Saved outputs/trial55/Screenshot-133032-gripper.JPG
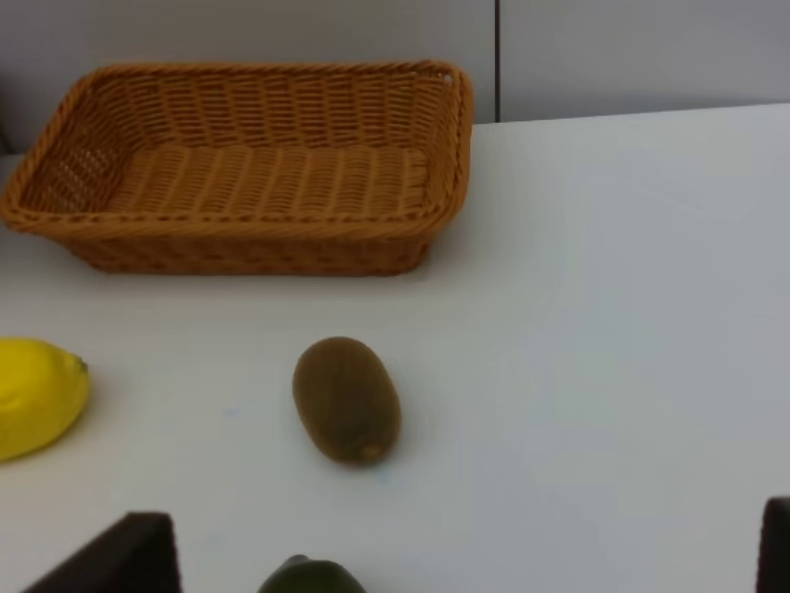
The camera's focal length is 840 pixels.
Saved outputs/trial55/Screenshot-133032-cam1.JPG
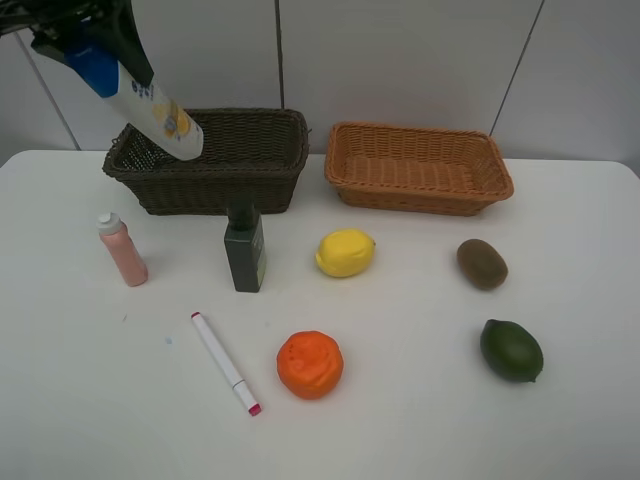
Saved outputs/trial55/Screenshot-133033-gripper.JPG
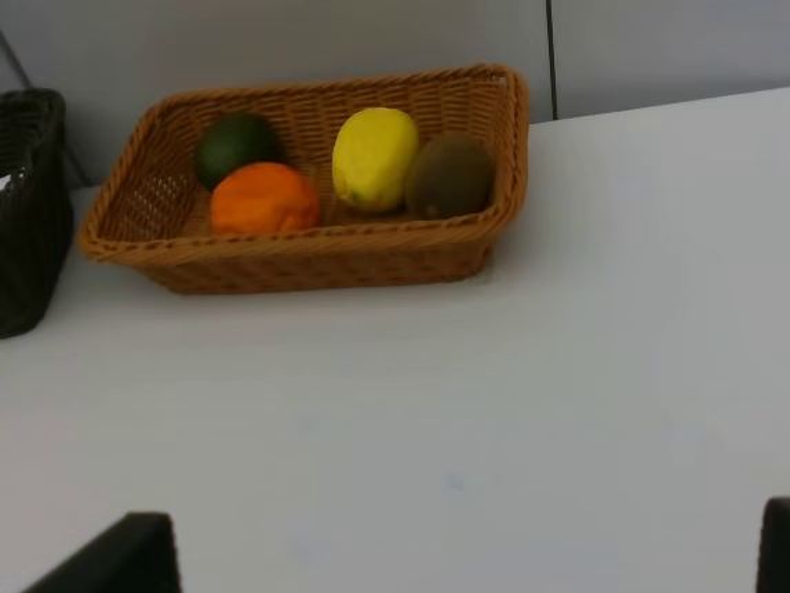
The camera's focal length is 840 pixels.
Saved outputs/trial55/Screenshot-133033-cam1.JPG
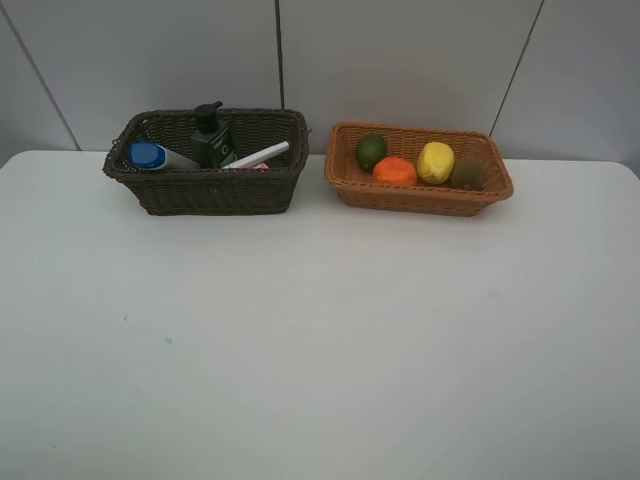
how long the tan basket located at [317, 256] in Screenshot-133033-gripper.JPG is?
I make the tan basket located at [317, 256] in Screenshot-133033-gripper.JPG about 28.8 cm.
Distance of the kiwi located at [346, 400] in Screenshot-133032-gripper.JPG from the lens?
Approximately 42.1 cm.
